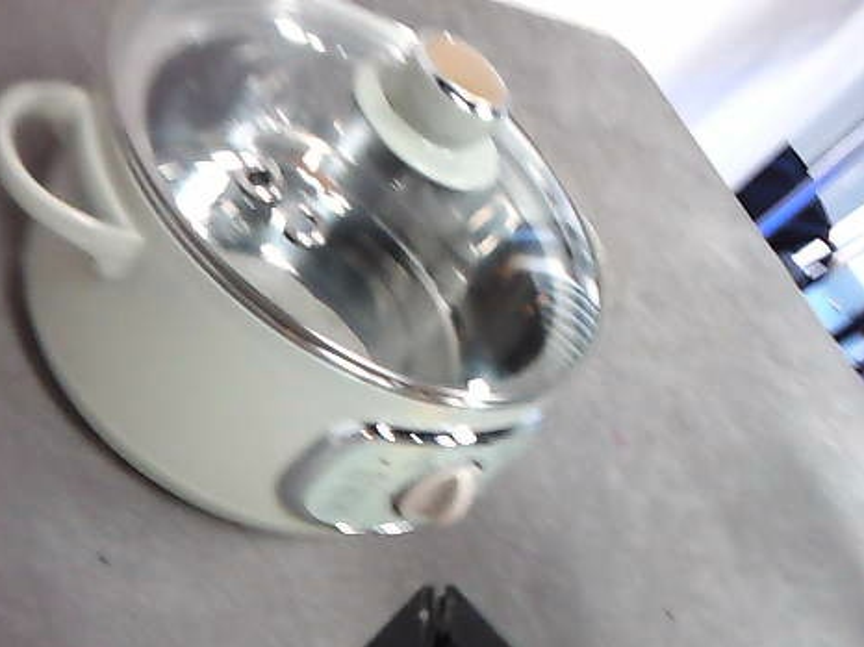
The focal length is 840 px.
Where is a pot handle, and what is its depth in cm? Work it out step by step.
Pixel: (54, 102)
Opposite edges: (15, 200), (105, 167)
Size in pixels = sqrt((105 - 15)^2 + (200 - 167)^2) = 96 px
Real size ≈ 3.5 cm
Depth = focal length * real size / size in pixels = 840 * 3.5 / 96 = 30.6 cm
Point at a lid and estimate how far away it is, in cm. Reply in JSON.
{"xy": [371, 260], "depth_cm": 48.4}
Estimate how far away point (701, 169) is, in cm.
100.9
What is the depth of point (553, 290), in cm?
43.0
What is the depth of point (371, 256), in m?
0.484
